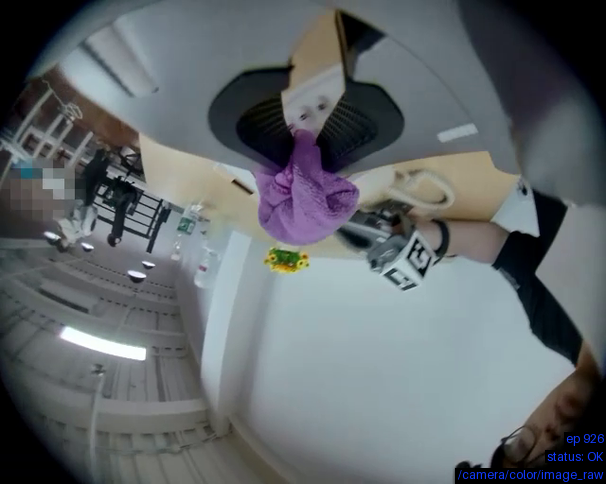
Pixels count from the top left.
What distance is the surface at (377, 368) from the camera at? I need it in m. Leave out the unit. 0.586
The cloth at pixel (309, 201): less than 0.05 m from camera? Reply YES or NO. NO
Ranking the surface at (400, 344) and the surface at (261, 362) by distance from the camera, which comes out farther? surface at (261, 362)
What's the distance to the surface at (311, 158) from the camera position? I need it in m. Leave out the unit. 0.085
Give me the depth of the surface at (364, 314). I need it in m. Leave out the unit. 0.750
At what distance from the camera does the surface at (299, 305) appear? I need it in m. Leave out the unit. 1.035
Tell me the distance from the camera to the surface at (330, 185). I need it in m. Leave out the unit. 0.085
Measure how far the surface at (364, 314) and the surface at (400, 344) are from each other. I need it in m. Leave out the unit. 0.259
